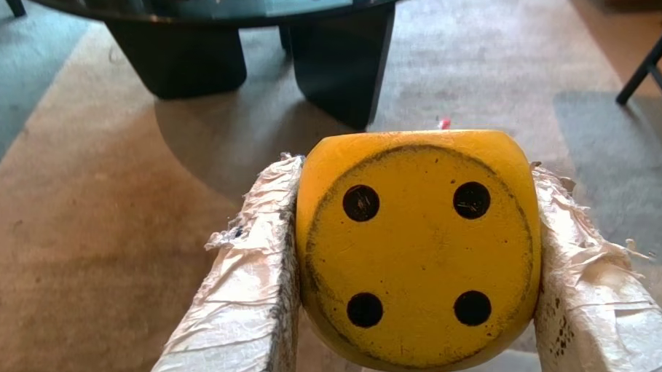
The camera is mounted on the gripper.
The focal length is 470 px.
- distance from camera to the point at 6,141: 45.8 inches
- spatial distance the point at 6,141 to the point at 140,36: 16.3 inches
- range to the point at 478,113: 45.8 inches
